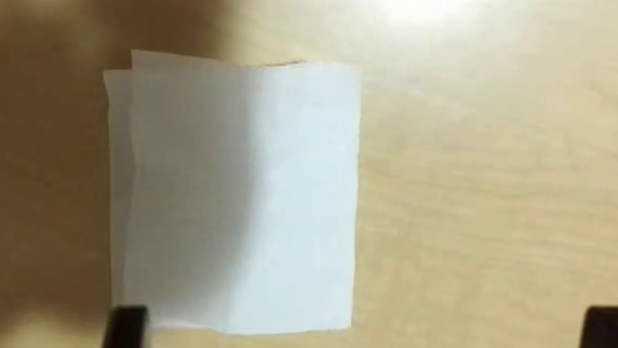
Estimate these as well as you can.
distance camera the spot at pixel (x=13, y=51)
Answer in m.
0.406 m

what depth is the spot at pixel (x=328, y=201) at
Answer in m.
0.445 m

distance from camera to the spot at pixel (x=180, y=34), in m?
0.417 m

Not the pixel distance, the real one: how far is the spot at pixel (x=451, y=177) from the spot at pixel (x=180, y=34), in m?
0.167 m

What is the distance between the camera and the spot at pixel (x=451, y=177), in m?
0.453 m

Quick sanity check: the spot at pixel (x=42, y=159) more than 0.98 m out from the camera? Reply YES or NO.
NO

